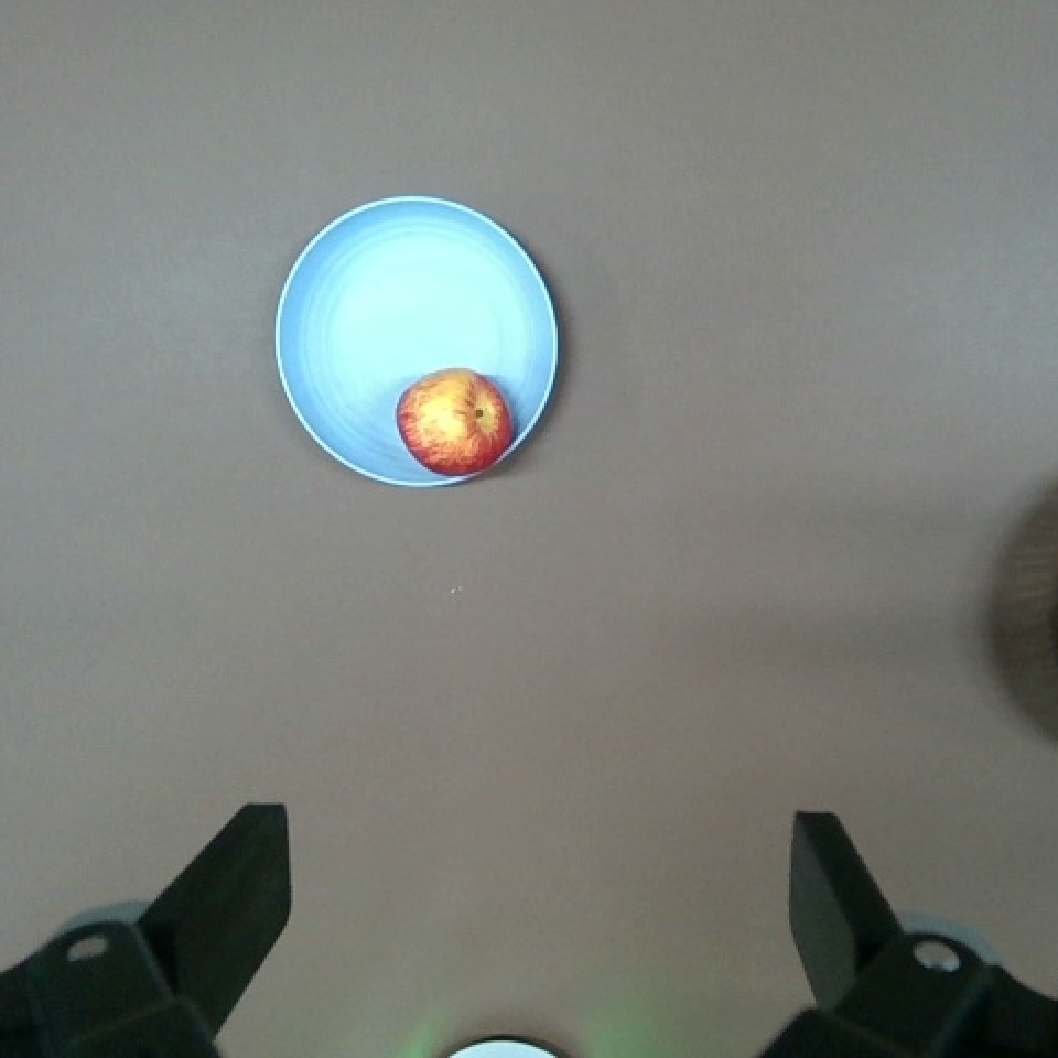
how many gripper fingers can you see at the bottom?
two fingers
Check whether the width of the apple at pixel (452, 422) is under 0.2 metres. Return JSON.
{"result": true}
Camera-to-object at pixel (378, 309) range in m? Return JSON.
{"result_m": 0.612}
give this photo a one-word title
fruit
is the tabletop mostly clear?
yes, mostly clear
